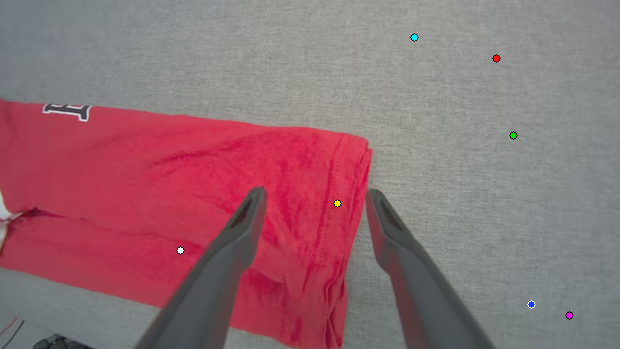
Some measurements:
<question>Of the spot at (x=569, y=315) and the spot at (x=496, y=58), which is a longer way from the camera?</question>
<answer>The spot at (x=496, y=58), it's more distant.</answer>
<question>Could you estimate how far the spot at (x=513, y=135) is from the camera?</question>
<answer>153 mm, roughly.</answer>
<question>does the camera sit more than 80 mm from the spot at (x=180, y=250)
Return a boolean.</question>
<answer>true</answer>
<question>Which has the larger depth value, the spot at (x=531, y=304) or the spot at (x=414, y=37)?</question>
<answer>Probably the spot at (x=414, y=37).</answer>
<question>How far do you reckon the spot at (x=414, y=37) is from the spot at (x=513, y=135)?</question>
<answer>roughly 92 mm</answer>
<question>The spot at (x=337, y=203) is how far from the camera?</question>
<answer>Looks like 154 mm.</answer>
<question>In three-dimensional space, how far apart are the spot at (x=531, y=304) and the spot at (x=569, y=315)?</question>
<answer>The distance is about 21 mm.</answer>
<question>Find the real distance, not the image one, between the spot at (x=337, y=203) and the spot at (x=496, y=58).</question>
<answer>Roughly 143 mm.</answer>
